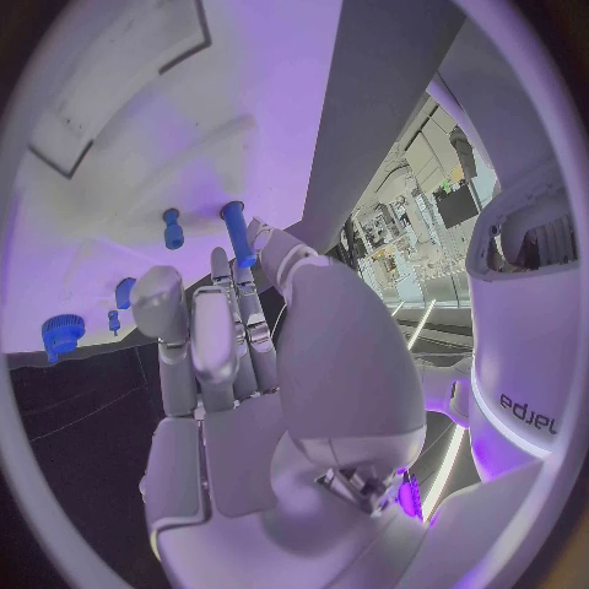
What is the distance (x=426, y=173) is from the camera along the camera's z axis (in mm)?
1416

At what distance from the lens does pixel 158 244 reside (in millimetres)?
112

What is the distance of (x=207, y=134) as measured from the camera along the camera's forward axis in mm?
67

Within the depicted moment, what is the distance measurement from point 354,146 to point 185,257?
0.656 feet

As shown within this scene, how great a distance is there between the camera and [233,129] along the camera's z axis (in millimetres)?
74

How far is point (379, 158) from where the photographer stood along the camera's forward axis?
0.613 feet

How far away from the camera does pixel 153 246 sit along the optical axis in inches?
4.29

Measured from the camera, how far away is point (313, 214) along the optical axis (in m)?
0.249

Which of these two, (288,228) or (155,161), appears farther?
(288,228)

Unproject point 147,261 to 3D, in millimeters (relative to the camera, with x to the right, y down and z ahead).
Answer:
(-129, -24, 118)

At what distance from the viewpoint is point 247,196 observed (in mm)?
134

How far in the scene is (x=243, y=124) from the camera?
0.245 ft

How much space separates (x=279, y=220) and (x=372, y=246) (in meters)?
3.509

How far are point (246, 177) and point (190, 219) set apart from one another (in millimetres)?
51

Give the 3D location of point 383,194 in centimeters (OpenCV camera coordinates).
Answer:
(146.7, -124.4, 216.3)

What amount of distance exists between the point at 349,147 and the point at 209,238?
163 millimetres

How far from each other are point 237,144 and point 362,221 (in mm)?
3551

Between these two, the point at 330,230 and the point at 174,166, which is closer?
the point at 174,166

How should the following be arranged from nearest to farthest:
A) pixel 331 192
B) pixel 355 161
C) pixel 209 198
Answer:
pixel 209 198
pixel 355 161
pixel 331 192

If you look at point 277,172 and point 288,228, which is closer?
point 277,172

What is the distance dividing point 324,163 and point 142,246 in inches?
7.04

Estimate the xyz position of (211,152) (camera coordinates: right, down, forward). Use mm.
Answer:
(-46, -67, 78)

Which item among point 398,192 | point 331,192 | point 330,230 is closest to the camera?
point 331,192
